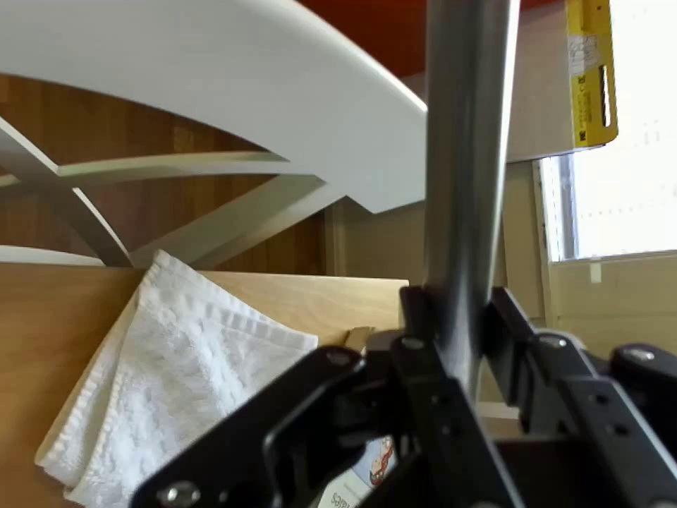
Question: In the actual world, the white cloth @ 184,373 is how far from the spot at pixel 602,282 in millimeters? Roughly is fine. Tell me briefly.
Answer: 1005 mm or so.

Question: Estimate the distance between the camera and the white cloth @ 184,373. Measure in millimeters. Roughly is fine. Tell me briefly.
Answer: Somewhere near 338 mm.

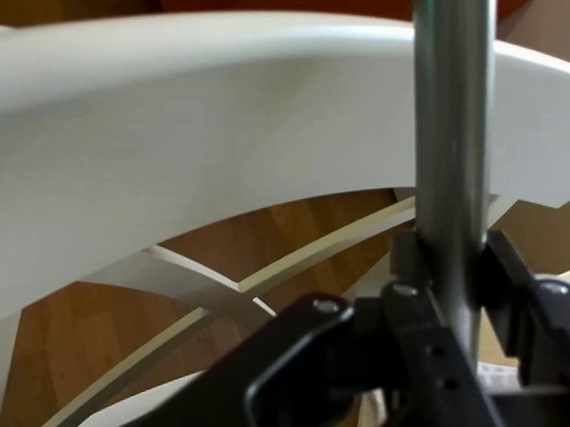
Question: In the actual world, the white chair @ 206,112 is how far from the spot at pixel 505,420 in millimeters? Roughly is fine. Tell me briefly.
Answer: 116 mm or so.

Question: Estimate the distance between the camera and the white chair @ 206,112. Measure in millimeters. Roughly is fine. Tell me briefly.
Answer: Somewhere near 163 mm.

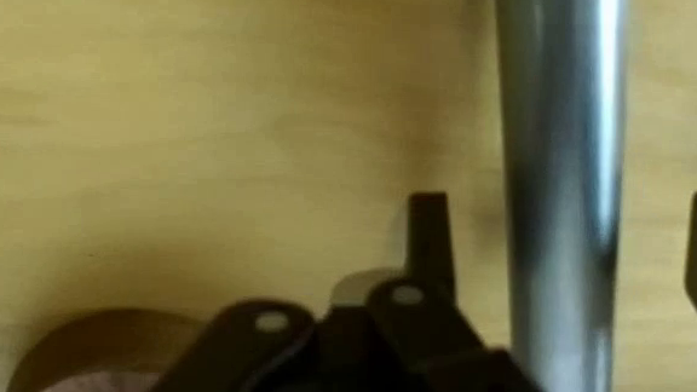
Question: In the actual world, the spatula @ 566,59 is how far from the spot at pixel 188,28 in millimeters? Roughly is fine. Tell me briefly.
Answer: 65 mm or so.

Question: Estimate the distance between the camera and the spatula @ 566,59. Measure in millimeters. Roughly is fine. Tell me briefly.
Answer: Somewhere near 139 mm.

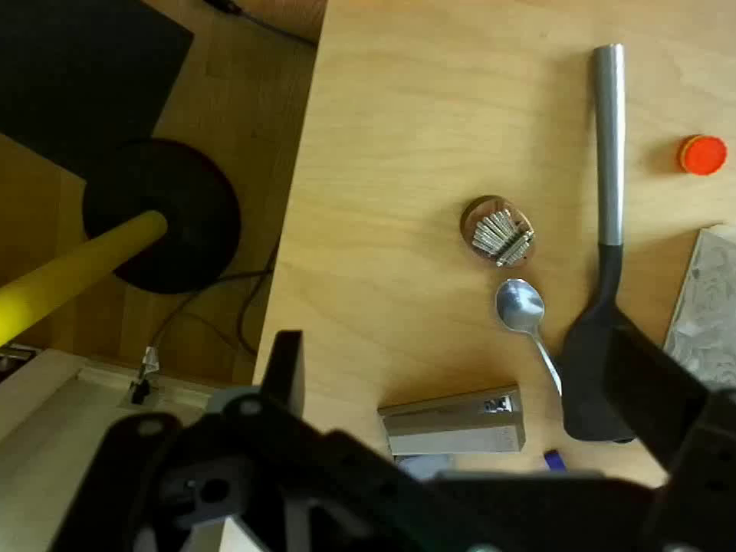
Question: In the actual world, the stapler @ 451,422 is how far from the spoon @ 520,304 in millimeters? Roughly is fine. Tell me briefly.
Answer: 135 mm or so.

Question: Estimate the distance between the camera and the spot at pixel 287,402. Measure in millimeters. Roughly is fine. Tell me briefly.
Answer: Somewhere near 124 mm.

